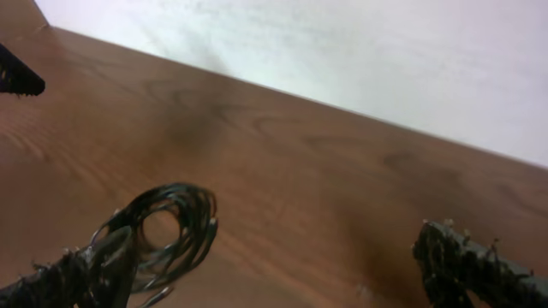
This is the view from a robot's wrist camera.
| farther one between pixel column 72, row 56 and pixel column 443, row 210 | pixel column 72, row 56 |
| pixel column 457, row 12 z-depth (centimeters) | 36 |
| Euclidean pixel column 443, row 210–pixel column 72, row 56 (centimeters) | 91 |
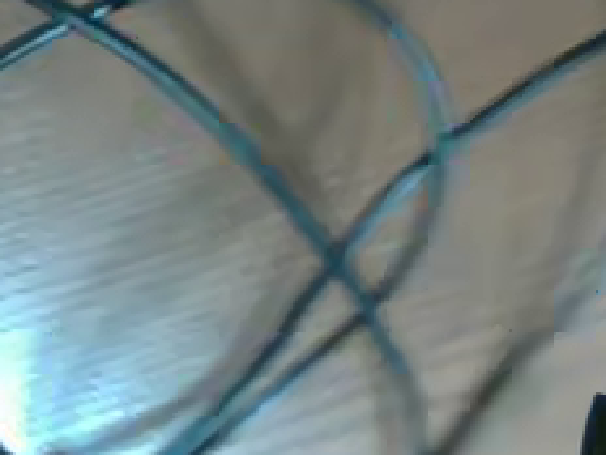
| farther one between pixel column 427, row 372 and pixel column 61, row 40 | pixel column 427, row 372 |
| pixel column 474, row 210 z-depth (centimeters) | 31 |
| Euclidean pixel column 319, row 252–pixel column 61, row 40 (centimeters) | 11 |
